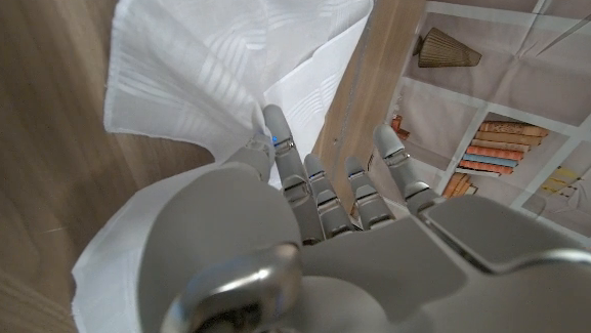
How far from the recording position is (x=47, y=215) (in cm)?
14.2

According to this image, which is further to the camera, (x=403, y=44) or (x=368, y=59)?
(x=403, y=44)

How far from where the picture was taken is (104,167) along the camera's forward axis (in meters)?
0.155

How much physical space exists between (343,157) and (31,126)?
495mm

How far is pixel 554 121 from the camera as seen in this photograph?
0.457 meters

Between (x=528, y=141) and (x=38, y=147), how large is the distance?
74.1 centimetres

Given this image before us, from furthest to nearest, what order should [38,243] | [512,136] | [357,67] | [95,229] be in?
1. [512,136]
2. [357,67]
3. [95,229]
4. [38,243]

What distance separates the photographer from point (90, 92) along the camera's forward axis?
13.3cm

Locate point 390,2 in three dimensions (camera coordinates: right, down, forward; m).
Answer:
(0.155, -0.245, 0.382)

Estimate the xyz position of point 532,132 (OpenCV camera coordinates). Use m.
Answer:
(0.496, -0.064, 0.484)

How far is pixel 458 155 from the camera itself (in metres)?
0.595

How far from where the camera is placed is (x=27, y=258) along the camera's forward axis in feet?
0.468

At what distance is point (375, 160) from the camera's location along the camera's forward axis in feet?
2.523

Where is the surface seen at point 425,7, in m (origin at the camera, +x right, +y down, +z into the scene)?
(0.287, -0.321, 0.517)

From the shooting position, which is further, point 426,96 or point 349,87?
point 426,96

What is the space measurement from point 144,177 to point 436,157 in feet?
2.236

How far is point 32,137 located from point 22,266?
83 mm

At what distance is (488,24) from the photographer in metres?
0.460

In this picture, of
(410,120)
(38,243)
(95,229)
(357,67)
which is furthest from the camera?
(410,120)

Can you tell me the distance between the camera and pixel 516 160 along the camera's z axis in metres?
0.523

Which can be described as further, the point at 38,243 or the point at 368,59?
the point at 368,59

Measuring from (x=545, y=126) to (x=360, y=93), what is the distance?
38.4cm
